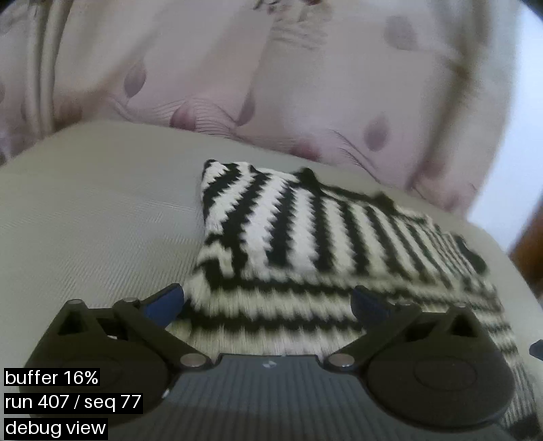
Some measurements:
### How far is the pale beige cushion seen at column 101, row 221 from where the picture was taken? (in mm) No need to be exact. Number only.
219

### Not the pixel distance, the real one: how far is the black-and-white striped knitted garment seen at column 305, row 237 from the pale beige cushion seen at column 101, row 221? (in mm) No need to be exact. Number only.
221

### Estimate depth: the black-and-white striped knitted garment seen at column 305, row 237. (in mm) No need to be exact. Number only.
279

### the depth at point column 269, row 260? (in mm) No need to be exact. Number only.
234

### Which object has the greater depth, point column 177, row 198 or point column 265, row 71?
point column 265, row 71

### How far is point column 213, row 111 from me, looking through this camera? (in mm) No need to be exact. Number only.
436

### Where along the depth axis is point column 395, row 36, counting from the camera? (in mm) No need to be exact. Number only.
335

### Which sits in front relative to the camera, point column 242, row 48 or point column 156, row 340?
point column 156, row 340

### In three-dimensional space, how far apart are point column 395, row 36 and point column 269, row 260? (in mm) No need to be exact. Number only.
471

